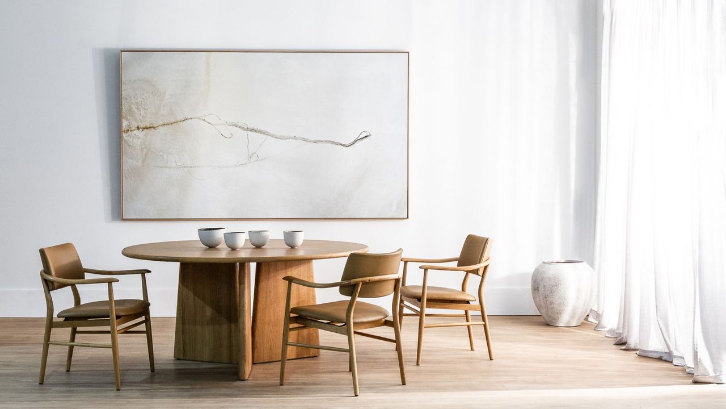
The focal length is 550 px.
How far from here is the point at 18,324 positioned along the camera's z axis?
465cm

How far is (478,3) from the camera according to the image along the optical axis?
5.07m

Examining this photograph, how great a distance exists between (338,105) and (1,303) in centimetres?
353

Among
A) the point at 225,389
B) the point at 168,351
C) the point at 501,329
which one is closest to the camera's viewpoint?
the point at 225,389

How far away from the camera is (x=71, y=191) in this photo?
5.00 m

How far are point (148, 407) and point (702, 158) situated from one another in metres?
3.46

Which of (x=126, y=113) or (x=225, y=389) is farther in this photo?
(x=126, y=113)

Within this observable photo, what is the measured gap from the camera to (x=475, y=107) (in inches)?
201

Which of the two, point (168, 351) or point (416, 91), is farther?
point (416, 91)

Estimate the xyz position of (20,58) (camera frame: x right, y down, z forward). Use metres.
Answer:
(-3.11, -1.32, 4.97)

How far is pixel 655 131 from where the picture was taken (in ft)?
12.6

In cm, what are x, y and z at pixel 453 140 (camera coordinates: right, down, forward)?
(84, -60, 510)

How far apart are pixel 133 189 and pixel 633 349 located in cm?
431

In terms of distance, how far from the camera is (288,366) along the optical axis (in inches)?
138

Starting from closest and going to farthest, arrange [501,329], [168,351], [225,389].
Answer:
[225,389] → [168,351] → [501,329]

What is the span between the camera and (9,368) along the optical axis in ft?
11.3

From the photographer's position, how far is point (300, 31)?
5.01 meters

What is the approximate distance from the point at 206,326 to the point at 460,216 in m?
2.59

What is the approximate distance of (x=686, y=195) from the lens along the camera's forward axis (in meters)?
3.53

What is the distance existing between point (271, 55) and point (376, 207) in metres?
1.68

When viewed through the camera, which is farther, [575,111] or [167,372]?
[575,111]

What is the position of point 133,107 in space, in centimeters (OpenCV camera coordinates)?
(-207, -87, 493)

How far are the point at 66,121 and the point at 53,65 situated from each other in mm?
516
